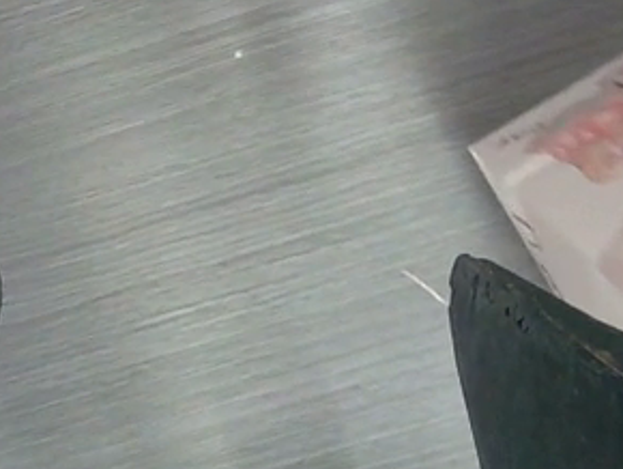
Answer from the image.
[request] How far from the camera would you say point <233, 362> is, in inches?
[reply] Roughly 15 in from the viewpoint.
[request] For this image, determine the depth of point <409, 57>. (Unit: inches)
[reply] 13 in.
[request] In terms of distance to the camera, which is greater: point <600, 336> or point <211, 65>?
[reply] Point <211, 65> is deeper.
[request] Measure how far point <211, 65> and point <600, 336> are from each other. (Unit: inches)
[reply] About 10 in.
